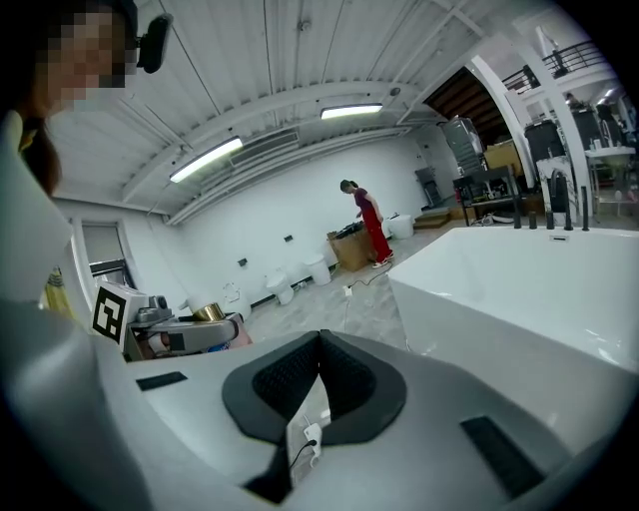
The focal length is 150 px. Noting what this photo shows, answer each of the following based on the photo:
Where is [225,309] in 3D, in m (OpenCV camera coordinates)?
(-1.848, 1.023, 2.542)

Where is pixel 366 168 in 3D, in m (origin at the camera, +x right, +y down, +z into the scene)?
(1.103, -2.134, 3.237)

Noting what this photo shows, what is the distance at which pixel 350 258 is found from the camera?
2.594 metres

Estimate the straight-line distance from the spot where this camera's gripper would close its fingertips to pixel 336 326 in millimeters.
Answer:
1468

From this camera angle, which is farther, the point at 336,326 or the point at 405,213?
the point at 405,213

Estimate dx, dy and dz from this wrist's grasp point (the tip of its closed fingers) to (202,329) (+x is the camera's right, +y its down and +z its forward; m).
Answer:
(-0.113, 0.021, 0.014)

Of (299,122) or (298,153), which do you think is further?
(298,153)

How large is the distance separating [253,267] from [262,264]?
208 mm

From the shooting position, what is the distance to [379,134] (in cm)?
282.9

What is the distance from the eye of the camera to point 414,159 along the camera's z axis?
342.5 centimetres

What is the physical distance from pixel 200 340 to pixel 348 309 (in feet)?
5.349

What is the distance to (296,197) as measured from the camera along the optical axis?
306.7cm

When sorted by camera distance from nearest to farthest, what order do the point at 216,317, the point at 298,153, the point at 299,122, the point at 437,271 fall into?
the point at 216,317, the point at 437,271, the point at 299,122, the point at 298,153

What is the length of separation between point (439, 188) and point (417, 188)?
897mm

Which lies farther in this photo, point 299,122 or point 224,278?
point 224,278

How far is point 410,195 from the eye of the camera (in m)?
3.469

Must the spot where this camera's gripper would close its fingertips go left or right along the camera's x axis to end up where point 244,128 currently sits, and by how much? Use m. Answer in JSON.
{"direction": "left", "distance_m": 1.136}

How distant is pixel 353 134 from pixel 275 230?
2.682 meters

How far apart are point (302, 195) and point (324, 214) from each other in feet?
2.106

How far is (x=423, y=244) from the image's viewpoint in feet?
7.600

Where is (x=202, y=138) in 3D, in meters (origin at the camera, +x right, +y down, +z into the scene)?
(-1.468, -1.471, 1.283)

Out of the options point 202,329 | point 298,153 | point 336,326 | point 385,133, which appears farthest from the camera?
point 385,133

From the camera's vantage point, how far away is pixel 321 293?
7.729 ft

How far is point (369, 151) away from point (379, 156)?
28.8cm

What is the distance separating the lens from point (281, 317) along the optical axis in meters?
2.127

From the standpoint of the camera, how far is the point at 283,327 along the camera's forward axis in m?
1.827

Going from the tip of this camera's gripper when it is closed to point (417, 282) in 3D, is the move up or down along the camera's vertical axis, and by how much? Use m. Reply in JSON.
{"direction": "down", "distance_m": 0.060}
